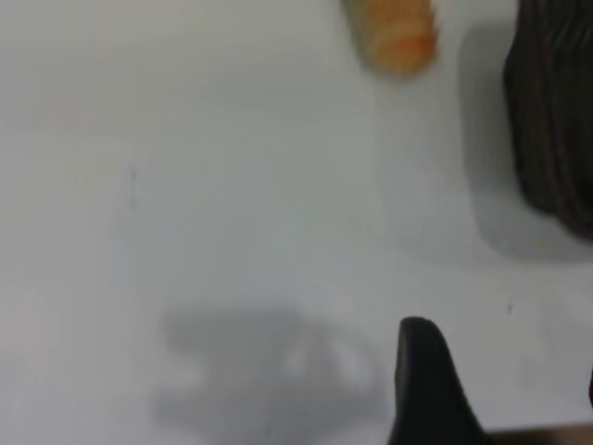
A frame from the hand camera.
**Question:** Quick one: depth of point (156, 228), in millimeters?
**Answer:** 427 mm

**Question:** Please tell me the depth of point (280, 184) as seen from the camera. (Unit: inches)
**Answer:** 17.3 in

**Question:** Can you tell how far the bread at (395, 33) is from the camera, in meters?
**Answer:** 0.424 m

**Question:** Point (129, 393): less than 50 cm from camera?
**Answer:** Yes

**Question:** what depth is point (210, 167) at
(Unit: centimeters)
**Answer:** 43.8 cm

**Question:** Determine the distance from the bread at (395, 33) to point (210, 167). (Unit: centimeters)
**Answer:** 17.1 cm

